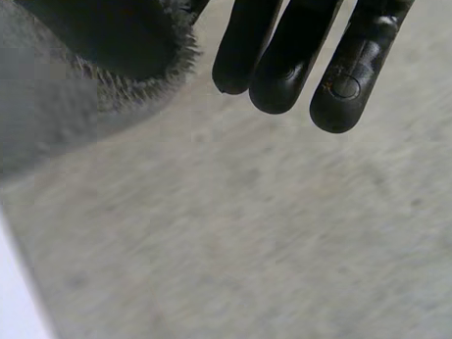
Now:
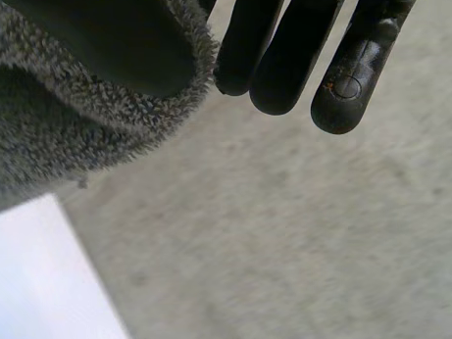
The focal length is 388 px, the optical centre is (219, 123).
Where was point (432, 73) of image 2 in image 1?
[419, 80]
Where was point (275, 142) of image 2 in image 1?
[248, 136]
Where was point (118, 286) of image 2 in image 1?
[51, 288]
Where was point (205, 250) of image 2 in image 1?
[159, 251]
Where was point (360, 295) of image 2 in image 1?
[327, 310]
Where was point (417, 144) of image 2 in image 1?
[398, 152]
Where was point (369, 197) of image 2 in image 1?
[344, 204]
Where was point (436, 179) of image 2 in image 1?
[415, 190]
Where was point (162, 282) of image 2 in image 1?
[105, 286]
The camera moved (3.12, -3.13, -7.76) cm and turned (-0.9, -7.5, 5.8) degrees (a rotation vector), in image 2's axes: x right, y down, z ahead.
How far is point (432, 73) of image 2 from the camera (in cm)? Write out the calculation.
Match in image 1: (419, 80)
Lens distortion: small
Corrected for the turn = (419, 80) rotated by (0.9, 7.5, -5.8) degrees = (482, 46)
Parallax in x = 482 − 432 = 50 px
Pixels from centre = 482 − 219 = 263 px
Depth = (focal length × move right − pixels from centre × move ahead) / parallax = (388 × 3.12 − 263 × (-7.76)) / 50 = (1210.56 − (-2040.88)) / 50 = 3251.44 / 50 = 65.0 cm
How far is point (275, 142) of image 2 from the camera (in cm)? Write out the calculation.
Match in image 1: (248, 136)
Lens distortion: small
Corrected for the turn = (248, 136) rotated by (0.9, 7.5, -5.8) degrees = (301, 124)
Parallax in x = 301 − 275 = 26 px
Pixels from centre = 301 − 219 = 82 px
Depth = (focal length × move right − pixels from centre × move ahead) / parallax = (388 × 3.12 − 82 × (-7.76)) / 26 = (1210.56 − (-636.32)) / 26 = 1846.88 / 26 = 71.0 cm
